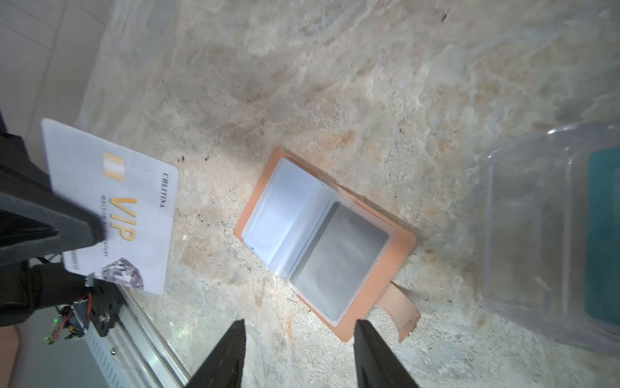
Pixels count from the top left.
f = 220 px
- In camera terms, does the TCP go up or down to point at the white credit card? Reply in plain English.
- Head up to aim at the white credit card.
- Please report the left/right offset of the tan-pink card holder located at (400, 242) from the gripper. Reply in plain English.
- 8.3 cm to the right, roughly.
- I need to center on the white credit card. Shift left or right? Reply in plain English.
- My answer: left.
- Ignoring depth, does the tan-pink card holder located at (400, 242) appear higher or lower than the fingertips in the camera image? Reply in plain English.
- The tan-pink card holder located at (400, 242) is higher in the camera image.
